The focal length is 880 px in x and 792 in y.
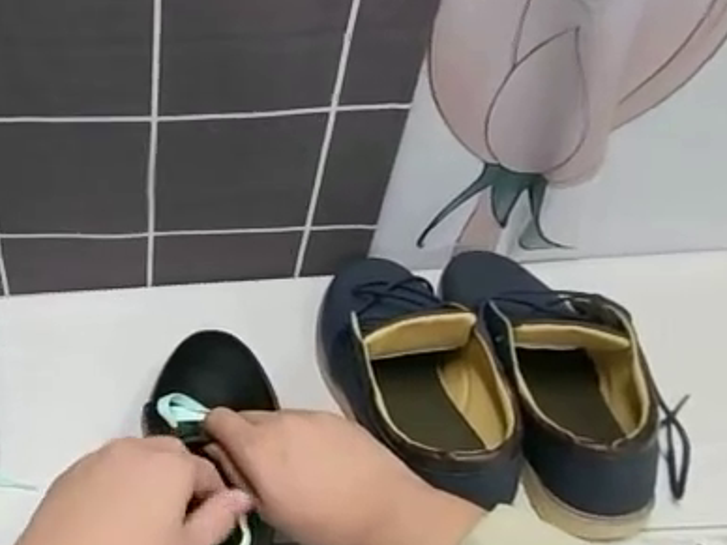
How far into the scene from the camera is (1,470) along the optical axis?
1.933ft

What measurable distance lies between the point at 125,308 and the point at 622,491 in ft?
1.20

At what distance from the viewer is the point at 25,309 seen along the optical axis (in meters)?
0.69

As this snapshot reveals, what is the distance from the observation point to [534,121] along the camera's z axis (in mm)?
698

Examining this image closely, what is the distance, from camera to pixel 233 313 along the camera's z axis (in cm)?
70.8

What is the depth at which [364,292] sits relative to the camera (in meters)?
0.70

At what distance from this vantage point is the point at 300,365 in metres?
0.68

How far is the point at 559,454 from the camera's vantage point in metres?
0.59

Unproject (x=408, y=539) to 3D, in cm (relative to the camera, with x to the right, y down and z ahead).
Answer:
(2.0, 14.6, 46.4)

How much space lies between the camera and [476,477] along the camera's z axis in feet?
1.88

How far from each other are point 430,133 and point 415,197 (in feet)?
0.21

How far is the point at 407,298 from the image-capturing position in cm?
69.9

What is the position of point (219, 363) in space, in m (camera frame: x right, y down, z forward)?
(-0.101, 0.074, 0.649)

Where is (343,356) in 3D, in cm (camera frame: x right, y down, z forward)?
(-1.5, 6.6, 64.7)
